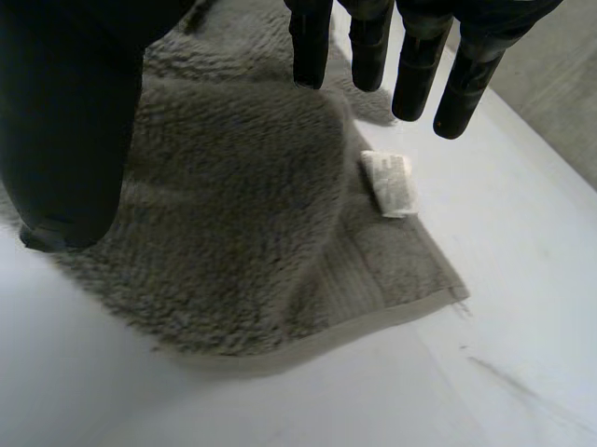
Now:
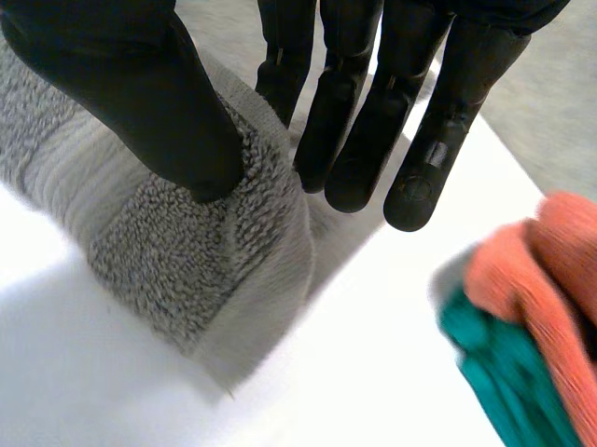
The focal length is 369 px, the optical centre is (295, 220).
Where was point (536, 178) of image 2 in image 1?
out of view
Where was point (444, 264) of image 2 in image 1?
out of view
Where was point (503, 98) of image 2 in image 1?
out of view
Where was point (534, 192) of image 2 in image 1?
out of view
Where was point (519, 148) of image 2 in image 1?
out of view
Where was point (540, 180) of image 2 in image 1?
out of view
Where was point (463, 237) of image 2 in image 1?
out of view
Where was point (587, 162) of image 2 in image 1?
out of view
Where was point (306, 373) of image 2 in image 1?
out of view
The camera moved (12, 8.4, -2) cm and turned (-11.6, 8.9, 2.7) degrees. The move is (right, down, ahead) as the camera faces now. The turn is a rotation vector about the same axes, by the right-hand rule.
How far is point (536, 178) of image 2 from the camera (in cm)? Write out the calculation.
Match in image 1: out of view, so can't triangulate
Depth ≈ 56.5 cm
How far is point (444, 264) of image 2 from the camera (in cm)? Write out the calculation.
Match in image 1: out of view, so can't triangulate
Depth ≈ 29.6 cm
